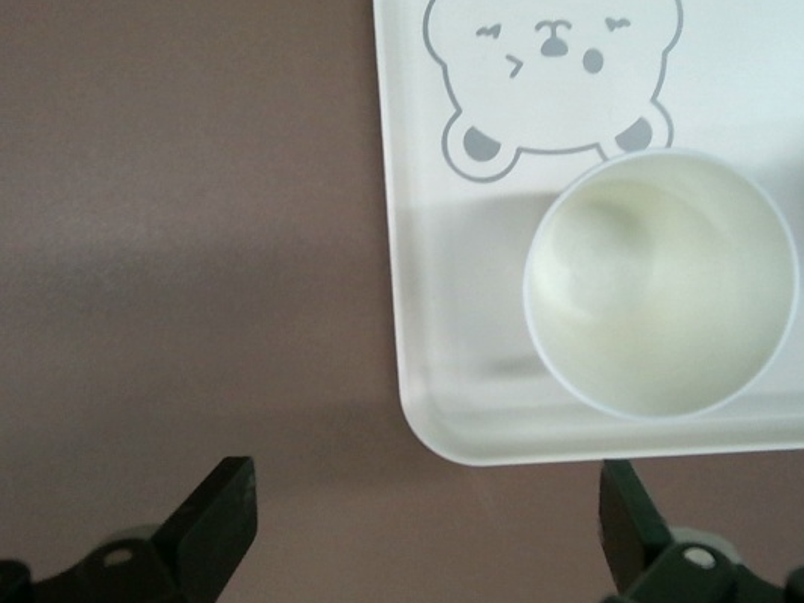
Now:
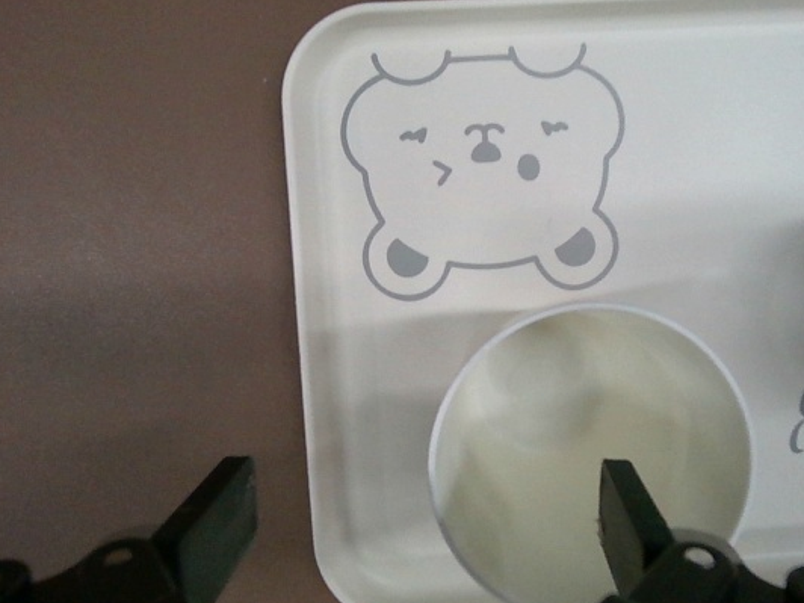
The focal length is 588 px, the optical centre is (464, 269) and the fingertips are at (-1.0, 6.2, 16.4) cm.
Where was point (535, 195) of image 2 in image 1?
[598, 87]
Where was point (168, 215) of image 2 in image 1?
[268, 106]
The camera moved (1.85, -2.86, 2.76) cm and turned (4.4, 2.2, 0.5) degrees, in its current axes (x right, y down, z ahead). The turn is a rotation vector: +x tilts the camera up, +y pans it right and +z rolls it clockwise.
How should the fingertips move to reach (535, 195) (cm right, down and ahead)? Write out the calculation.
Match in image 1: (598, 87)
Lens distortion: small
With the camera's turn undone = (598, 87) rotated by (-4.4, -2.2, -0.5) degrees = (571, 136)
Parallax in y = 136 - 195 = -59 px
Pixels from centre = 136 - 269 = -133 px
Depth = (focal length * move down - pixels from centre * move ahead) / parallax = (588 * (-2.86) - (-133) * 2.76) / (-59) = (-1681.68 - (-367.08)) / (-59) = -1314.6 / (-59) = 22.3 cm
Right of the camera = (x - centre x) * depth / focal length = (535 - 464) * 22.3 / 588 = 2.7 cm
Down from the camera = (y - centre y) * depth / focal length = (195 - 269) * 22.3 / 588 = -2.8 cm
From the fingertips = (right, down, depth) - fingertips = (2.7, -2.8, 22.3) - (-1.0, 6.2, 16.4) = (3.7, -9.0, 5.9) cm
Would closing now pinch that exact spot? no
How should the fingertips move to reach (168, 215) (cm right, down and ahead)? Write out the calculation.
Match in image 1: (268, 106)
Lens distortion: small
With the camera's turn undone = (268, 106) rotated by (-4.4, -2.2, -0.5) degrees = (245, 154)
Parallax in x = 245 - 168 = 77 px
Pixels from centre = 245 - 464 = -219 px
Depth = (focal length * move right - pixels from centre * move ahead) / parallax = (588 * 1.85 - (-219) * 2.76) / 77 = (1087.8 - (-604.44)) / 77 = 1692.24 / 77 = 22.0 cm
Right of the camera = (x - centre x) * depth / focal length = (168 - 464) * 22.0 / 588 = -11.1 cm
Down from the camera = (y - centre y) * depth / focal length = (215 - 269) * 22.0 / 588 = -2.0 cm
From the fingertips = (right, down, depth) - fingertips = (-11.1, -2.0, 22.0) - (-1.0, 6.2, 16.4) = (-10.1, -8.2, 5.6) cm
Would closing now pinch that exact spot? no
